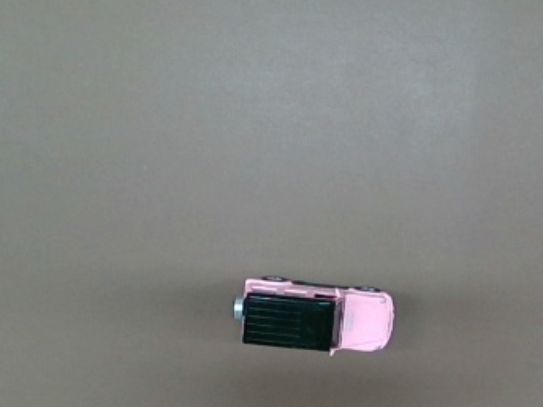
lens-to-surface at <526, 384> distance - 513 millimeters
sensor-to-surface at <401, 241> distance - 520 millimeters
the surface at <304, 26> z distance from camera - 519 millimeters
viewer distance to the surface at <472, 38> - 504 millimeters
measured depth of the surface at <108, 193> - 545 millimeters
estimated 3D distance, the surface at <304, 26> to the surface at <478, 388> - 346 millimeters
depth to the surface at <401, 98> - 514 millimeters
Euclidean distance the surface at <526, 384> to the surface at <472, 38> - 302 millimeters
